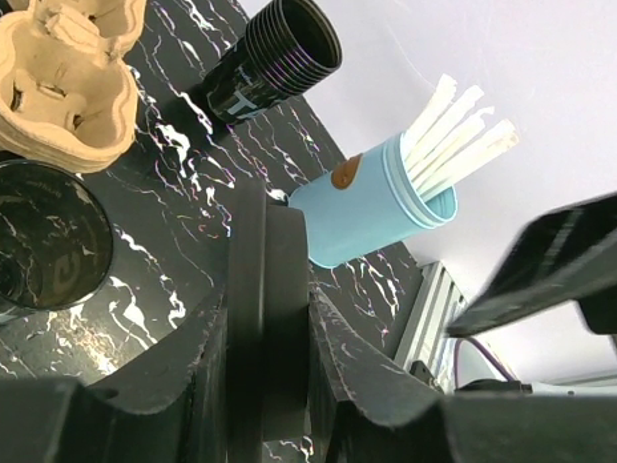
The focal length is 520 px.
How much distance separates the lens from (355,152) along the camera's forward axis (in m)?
0.769

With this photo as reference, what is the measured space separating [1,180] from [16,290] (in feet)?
0.309

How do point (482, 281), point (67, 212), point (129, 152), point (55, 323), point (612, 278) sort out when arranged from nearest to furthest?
1. point (612, 278)
2. point (67, 212)
3. point (55, 323)
4. point (129, 152)
5. point (482, 281)

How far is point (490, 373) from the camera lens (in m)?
0.845

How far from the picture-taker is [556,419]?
1.32 inches

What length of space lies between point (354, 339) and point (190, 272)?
38.1cm

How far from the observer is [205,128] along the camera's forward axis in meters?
0.548

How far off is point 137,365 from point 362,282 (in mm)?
593

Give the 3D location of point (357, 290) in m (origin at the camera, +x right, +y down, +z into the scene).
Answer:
(0.060, 0.074, 0.652)

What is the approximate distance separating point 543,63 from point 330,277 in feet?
1.212

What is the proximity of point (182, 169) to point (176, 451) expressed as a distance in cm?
46.3

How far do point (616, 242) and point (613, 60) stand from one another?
539 mm

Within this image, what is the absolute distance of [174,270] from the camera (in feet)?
1.487

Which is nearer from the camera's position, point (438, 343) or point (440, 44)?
point (440, 44)

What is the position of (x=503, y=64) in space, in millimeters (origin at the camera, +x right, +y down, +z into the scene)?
(244, -210, 664)

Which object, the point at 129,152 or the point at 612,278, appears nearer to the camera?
the point at 612,278

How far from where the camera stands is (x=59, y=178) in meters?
0.298

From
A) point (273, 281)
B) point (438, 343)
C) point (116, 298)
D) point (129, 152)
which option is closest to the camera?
point (273, 281)

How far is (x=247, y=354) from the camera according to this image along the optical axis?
0.400 ft

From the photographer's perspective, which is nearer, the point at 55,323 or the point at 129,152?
the point at 55,323

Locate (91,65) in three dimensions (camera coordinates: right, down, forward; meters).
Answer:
(-0.167, -0.127, 0.388)

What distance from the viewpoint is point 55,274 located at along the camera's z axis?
349 millimetres

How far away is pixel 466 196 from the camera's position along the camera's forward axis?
2.555 ft
